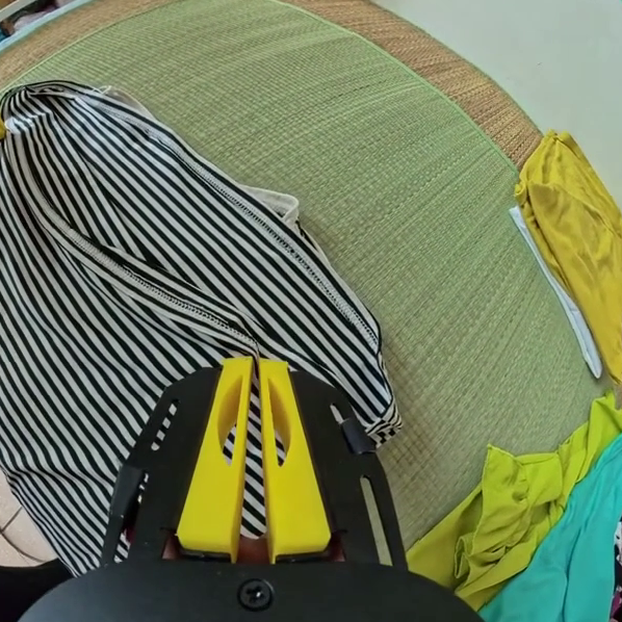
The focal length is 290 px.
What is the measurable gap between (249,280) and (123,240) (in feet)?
0.348

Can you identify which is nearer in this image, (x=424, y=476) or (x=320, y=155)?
(x=424, y=476)

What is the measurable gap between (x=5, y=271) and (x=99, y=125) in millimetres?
178

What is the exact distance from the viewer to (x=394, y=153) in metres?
0.302

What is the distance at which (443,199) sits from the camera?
30.4cm

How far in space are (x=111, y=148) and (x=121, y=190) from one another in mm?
61

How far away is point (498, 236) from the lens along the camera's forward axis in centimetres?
31.5

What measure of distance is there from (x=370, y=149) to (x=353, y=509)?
1.075 ft

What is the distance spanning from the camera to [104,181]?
0.210 metres

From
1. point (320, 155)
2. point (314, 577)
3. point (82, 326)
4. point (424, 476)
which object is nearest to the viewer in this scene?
point (314, 577)

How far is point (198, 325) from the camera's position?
18.8cm

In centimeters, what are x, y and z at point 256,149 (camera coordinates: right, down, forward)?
(-4.6, -15.8, 26.1)

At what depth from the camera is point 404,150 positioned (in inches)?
12.10

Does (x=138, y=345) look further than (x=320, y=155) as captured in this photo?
No

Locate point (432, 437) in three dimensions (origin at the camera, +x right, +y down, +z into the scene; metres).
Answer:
(0.110, 0.104, 0.231)

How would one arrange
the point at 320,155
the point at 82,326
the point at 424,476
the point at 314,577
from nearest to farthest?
the point at 314,577 < the point at 82,326 < the point at 424,476 < the point at 320,155

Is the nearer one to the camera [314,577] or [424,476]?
[314,577]

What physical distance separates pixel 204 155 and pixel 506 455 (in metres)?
0.397

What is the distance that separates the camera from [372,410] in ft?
0.665

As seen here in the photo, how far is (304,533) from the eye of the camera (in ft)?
0.174

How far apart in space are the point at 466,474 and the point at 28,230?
46.1 centimetres

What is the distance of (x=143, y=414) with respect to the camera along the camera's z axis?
16.8 centimetres

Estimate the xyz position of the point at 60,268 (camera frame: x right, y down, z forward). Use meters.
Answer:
(-0.193, -0.044, 0.176)
